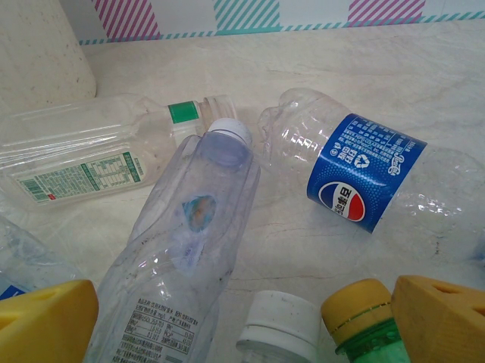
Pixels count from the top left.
Left or right of the gripper: the bottle at 162,286? Answer: Left
Report the distance the bottle at 162,286 lies ahead of the fingertips along the gripper's heading. I need it in mm. No need to be exact. Write numbers in words. Answer: Twenty-four millimetres
